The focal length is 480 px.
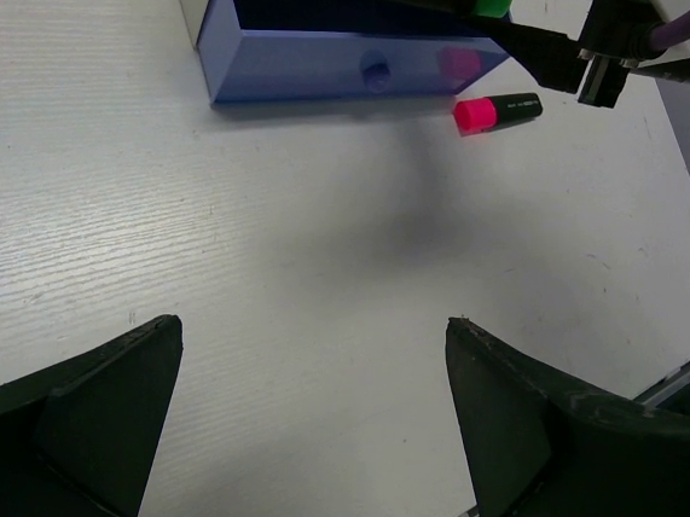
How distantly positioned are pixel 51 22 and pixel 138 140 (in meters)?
0.084

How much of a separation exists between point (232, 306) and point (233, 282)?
1.5 centimetres

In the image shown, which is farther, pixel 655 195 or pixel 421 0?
pixel 655 195

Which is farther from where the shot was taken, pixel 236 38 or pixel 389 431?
pixel 389 431

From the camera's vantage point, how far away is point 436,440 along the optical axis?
0.344 m

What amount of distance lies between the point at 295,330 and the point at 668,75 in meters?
0.241

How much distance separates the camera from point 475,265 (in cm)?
39.6

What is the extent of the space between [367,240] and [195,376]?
6.05 inches

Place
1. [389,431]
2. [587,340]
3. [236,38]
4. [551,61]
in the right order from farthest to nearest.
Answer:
[587,340]
[389,431]
[236,38]
[551,61]

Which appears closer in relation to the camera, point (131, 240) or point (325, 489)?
point (131, 240)

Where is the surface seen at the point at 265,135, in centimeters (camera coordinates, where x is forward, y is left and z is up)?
(32.8, 5.5, 8.4)

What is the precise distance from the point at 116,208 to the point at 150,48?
11.0 centimetres

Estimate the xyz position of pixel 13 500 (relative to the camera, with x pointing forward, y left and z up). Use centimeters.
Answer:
(6.9, 5.1, -3.7)

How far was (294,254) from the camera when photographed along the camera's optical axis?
1.051ft

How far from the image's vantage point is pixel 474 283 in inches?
15.40

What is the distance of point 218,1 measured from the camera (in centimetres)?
26.7

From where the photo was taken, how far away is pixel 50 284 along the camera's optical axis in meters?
0.248

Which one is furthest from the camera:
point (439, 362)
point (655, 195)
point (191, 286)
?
point (655, 195)

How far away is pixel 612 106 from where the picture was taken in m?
0.224

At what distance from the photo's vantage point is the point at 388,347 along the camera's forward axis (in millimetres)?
340

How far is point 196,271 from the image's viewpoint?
0.287 meters

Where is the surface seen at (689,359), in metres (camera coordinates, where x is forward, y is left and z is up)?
(0.513, -0.369, -0.109)

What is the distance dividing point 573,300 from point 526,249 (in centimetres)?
7.0
